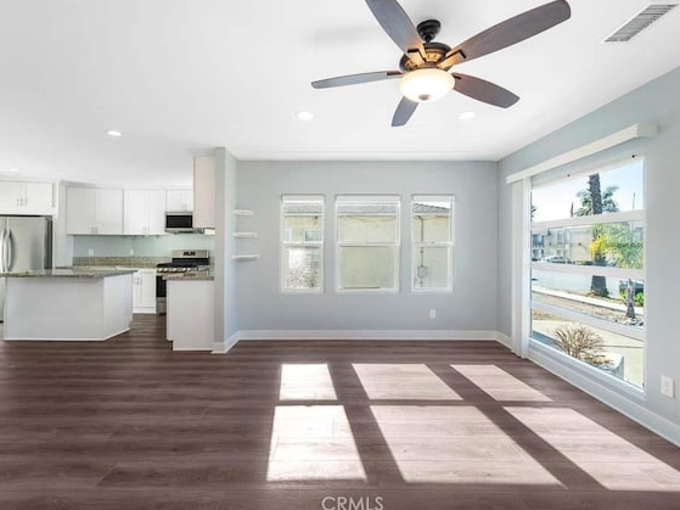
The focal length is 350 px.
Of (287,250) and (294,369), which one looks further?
(287,250)

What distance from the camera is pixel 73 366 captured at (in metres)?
3.69

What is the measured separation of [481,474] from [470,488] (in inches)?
6.1

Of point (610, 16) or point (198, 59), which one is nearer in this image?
point (610, 16)

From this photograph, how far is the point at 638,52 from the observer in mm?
2164

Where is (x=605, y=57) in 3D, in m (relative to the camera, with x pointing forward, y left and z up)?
(2.23, -1.69, 1.26)

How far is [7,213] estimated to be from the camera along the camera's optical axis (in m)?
5.85

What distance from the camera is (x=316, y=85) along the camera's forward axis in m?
2.03

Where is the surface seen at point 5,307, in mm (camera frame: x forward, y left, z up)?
(4690, 4528, -708)

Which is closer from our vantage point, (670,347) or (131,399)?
(670,347)

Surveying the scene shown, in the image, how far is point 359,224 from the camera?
4.99 m

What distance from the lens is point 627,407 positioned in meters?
2.66

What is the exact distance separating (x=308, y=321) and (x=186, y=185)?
3.72m

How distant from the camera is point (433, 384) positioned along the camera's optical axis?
10.7 ft

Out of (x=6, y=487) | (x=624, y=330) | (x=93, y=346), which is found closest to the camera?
(x=6, y=487)

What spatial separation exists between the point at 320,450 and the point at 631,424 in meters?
2.26

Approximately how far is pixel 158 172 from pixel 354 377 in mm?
4445

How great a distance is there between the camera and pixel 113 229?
6.64 m

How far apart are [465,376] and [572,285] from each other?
1.37 m

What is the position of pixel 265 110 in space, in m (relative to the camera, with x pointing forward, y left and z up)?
(3.09, 0.66, 1.28)

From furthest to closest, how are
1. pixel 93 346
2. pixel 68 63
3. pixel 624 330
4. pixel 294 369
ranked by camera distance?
1. pixel 93 346
2. pixel 294 369
3. pixel 624 330
4. pixel 68 63

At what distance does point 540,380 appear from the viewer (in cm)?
338

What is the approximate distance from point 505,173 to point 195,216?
160 inches
